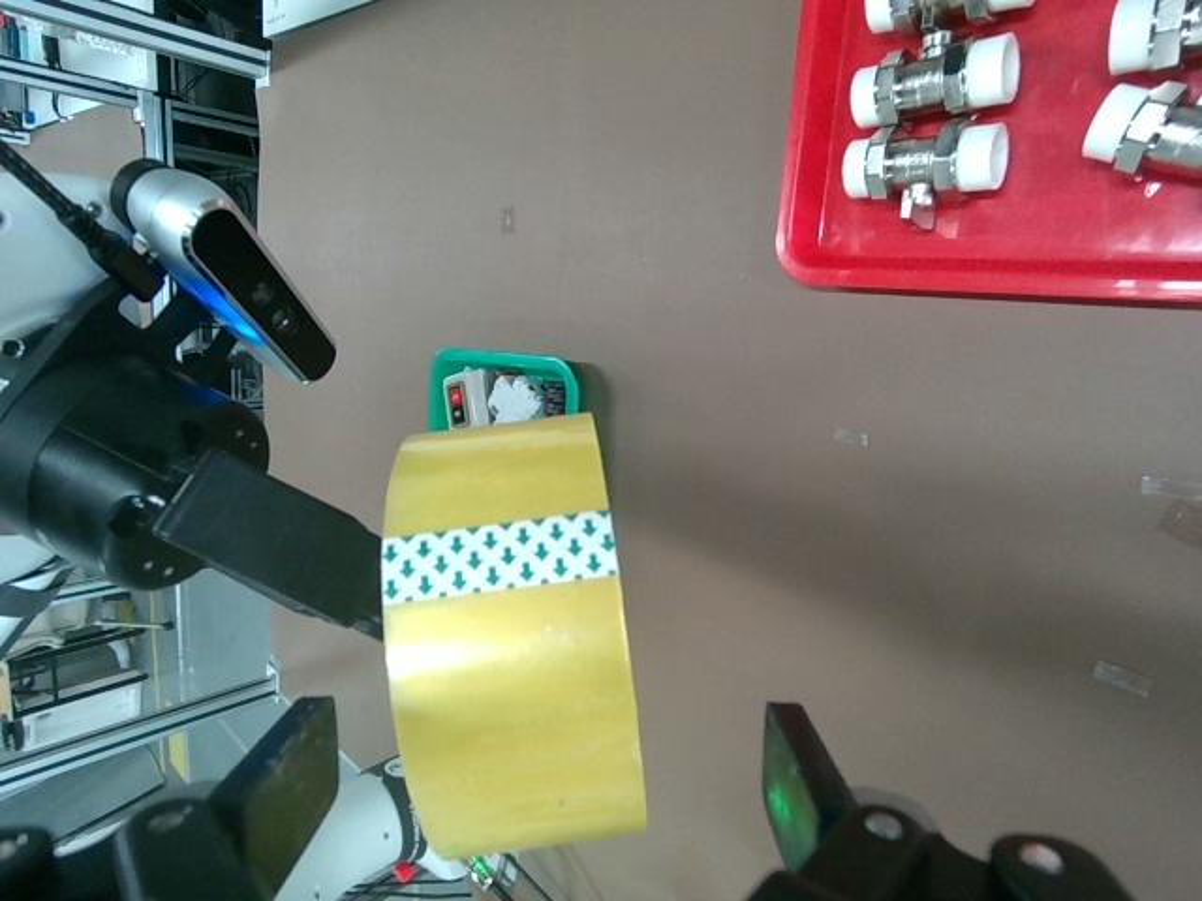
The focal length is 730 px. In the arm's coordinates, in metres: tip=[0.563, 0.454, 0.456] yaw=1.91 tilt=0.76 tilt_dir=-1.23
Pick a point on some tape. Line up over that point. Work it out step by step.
Tape: pixel (511, 639)
Going straight down, the gripper lands at: (557, 717)
Offset right in the picture ≈ 0.003 m
Offset up in the picture ≈ 0.023 m
Picture right, in the arm's axes = (cos(yaw), sin(yaw)) = (cos(1.91), sin(1.91)) = (-0.333, 0.943)
Picture up, in the arm's axes = (-sin(yaw), cos(yaw)) = (-0.943, -0.333)
Move = offset right × picture right + offset up × picture up = 0.003 × (-0.333, 0.943) + 0.023 × (-0.943, -0.333) = (-0.023, -0.005) m
Target = tip + move = (0.563, 0.454) + (-0.023, -0.005) = (0.540, 0.449) m
Length of the move = √((-0.023)² + (-0.005)²) = 0.024 m
Lined up already (within 0.02 m)? 0.024 ≥ 0.02, so no
